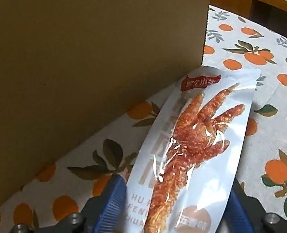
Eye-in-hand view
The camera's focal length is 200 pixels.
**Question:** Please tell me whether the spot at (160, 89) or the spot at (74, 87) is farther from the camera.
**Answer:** The spot at (160, 89)

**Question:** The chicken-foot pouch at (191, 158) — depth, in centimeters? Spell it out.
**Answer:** Twelve centimetres

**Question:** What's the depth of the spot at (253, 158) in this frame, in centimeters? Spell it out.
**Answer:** Thirteen centimetres

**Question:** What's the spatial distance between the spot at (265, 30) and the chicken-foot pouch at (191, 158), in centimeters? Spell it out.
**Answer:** Twenty-seven centimetres

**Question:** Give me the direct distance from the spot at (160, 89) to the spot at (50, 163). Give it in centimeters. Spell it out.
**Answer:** Twelve centimetres

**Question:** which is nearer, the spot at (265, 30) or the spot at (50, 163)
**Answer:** The spot at (50, 163)

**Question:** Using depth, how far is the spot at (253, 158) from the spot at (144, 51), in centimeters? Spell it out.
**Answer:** Eleven centimetres

